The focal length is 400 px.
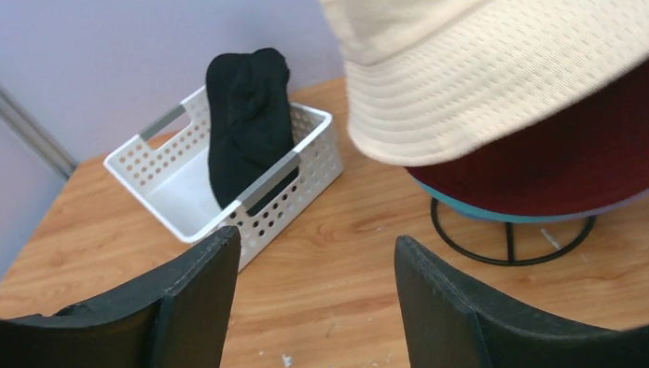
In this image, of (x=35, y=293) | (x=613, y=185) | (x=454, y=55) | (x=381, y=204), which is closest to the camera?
(x=454, y=55)

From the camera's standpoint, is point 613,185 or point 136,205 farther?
point 136,205

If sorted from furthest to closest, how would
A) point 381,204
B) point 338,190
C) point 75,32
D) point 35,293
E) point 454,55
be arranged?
point 75,32, point 35,293, point 338,190, point 381,204, point 454,55

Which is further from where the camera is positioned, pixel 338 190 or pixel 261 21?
pixel 261 21

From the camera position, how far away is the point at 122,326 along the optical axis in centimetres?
6.1

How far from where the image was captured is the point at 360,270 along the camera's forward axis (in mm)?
393

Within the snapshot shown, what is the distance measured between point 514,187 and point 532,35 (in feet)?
0.363

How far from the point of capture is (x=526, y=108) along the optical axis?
0.164 m

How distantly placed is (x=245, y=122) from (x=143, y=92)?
317 mm

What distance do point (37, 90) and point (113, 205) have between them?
0.262 m

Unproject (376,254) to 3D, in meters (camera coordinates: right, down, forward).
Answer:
(0.051, 0.070, 0.400)

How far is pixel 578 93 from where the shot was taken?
15.3 cm

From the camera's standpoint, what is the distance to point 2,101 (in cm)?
68.6

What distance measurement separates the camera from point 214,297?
0.112 meters

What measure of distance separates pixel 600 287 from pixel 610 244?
4.3 cm

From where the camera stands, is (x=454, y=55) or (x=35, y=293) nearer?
(x=454, y=55)

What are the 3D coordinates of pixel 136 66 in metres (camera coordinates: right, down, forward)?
(-0.315, -0.196, 0.668)

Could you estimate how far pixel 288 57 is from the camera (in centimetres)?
66.4

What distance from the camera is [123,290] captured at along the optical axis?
8.7 cm

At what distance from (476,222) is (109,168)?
0.479 meters

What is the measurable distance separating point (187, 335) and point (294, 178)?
0.355m

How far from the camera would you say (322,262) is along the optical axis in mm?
416

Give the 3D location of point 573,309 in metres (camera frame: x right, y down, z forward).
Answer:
(0.188, 0.095, 0.303)
